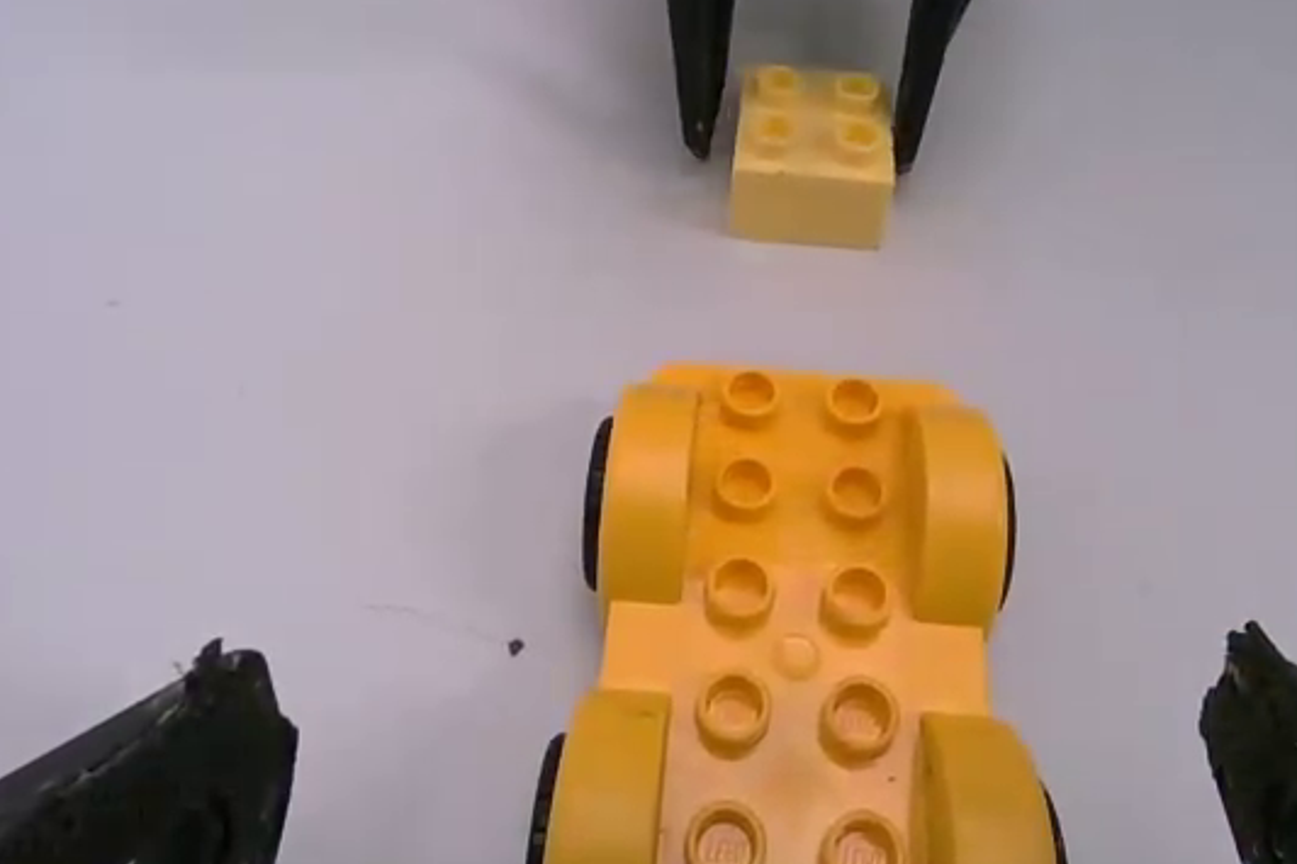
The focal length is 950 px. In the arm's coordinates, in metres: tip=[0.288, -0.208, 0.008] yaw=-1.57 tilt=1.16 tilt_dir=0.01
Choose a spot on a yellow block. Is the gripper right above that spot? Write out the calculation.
Yellow block: at (816, 144)
Going straight down, the gripper lands at: (737, 785)
Offset right in the image ~ 0.017 m
Offset up in the image ~ 0.124 m
Image right, in the arm's axes = (cos(yaw), sin(yaw)) = (cos(-1.57), sin(-1.57)) = (0.001, -1.000)
Image up, in the arm's axes = (-sin(yaw), cos(yaw)) = (1.000, 0.001)
Move = offset right * image right + offset up * image up = 0.017 * (0.001, -1.000) + 0.124 * (1.000, 0.001) = (0.124, -0.017) m
Goal = tip + move = (0.288, -0.208) + (0.124, -0.017) = (0.412, -0.225) m
Distance to move = sqrt(0.124**2 + (-0.017)**2) = 0.125 m
Lined up (within 0.02 m)? 0.125 >= 0.02, so no
